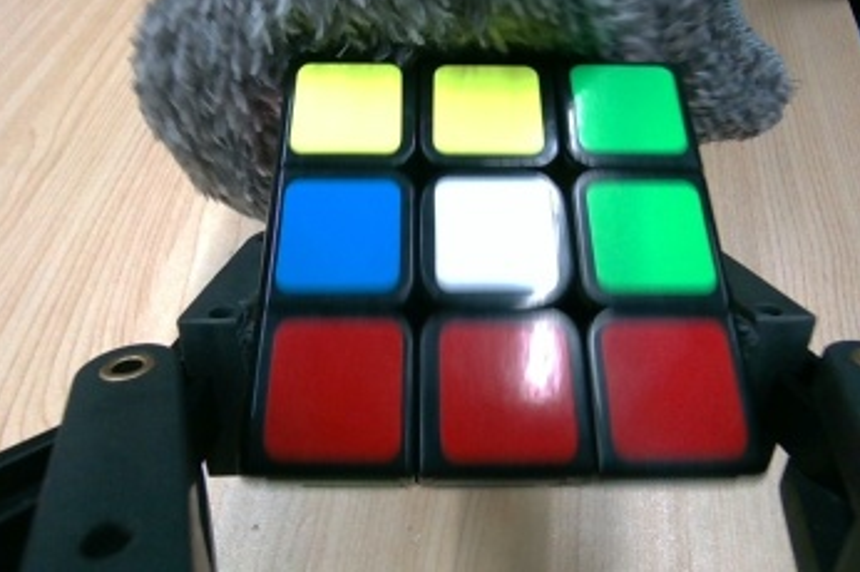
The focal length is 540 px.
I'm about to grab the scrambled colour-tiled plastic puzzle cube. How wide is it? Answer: 6.3 centimeters
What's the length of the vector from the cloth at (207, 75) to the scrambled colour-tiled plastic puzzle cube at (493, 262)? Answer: 6.7 centimeters
